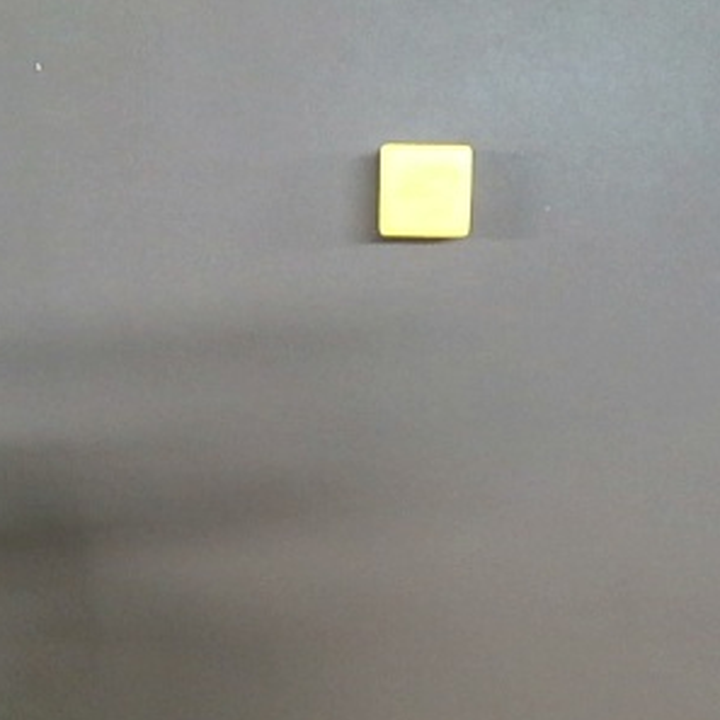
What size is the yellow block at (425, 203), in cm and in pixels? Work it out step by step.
Physical size ≈ 5.1 cm
Endpoints: (425, 144), (425, 238)
Size in pixels = 238 - 144 = 94 px
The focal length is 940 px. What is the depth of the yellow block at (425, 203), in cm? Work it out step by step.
Depth = focal length × physical size / size in pixels = 940 × 5.1 / 94 = 51.0 cm
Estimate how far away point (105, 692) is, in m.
0.649
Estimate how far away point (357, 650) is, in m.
0.638
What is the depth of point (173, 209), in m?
0.571
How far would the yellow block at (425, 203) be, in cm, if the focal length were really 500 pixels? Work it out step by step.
Depth = focal length × physical size / size in pixels = 500 × 5.1 / 94 = 27.1 cm
